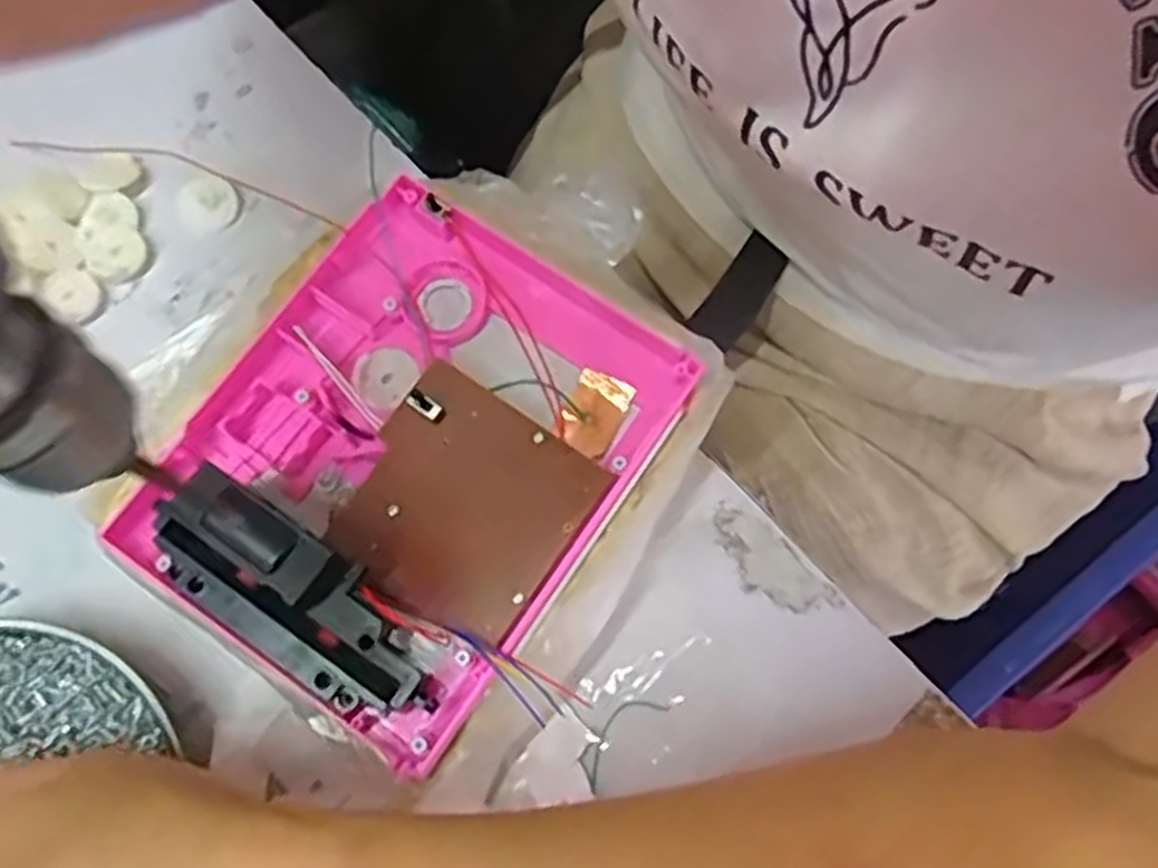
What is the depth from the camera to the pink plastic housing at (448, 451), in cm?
29.2
